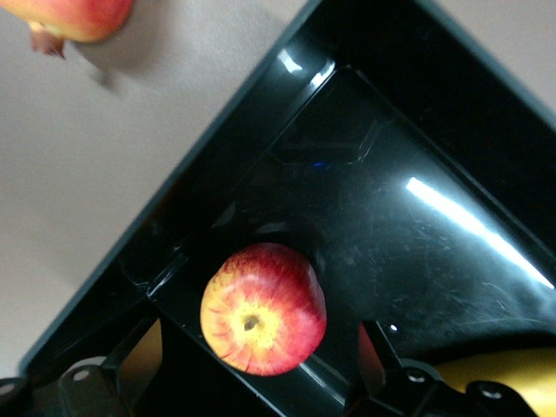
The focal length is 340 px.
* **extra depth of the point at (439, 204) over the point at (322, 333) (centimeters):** 3.5
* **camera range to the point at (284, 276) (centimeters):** 17.6
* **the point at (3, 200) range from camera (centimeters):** 26.1
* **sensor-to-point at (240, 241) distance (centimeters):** 23.9
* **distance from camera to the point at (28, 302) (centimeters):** 27.5
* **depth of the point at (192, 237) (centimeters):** 24.3
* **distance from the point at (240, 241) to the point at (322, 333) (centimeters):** 8.8
